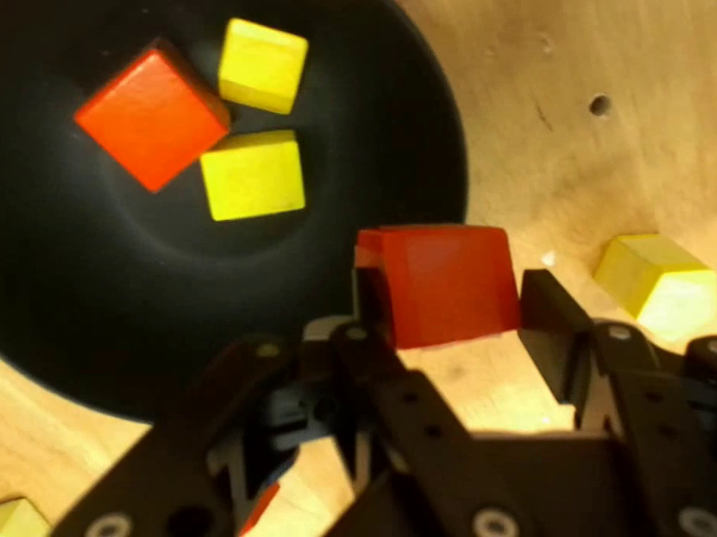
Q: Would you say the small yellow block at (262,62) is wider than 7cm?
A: no
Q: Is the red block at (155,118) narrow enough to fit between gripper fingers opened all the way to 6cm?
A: yes
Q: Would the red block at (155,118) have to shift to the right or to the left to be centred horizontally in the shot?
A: right
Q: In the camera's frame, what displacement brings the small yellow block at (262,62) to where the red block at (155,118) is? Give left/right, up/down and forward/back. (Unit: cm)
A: 3.6 left, 2.2 down, 0.6 back
